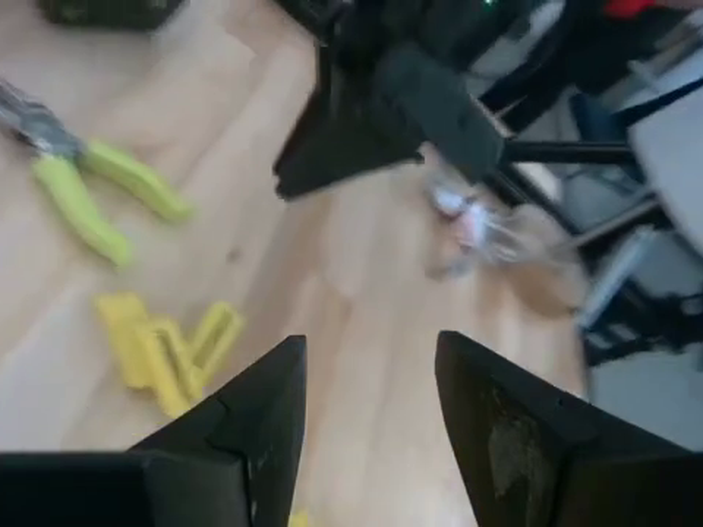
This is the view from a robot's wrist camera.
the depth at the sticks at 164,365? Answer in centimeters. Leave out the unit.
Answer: 24.1
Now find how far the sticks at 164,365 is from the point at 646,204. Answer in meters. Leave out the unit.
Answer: 0.533
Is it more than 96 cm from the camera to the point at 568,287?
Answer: no
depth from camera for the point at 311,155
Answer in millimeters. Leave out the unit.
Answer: 245
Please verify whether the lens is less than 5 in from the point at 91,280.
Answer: no
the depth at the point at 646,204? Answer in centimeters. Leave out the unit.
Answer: 53.9
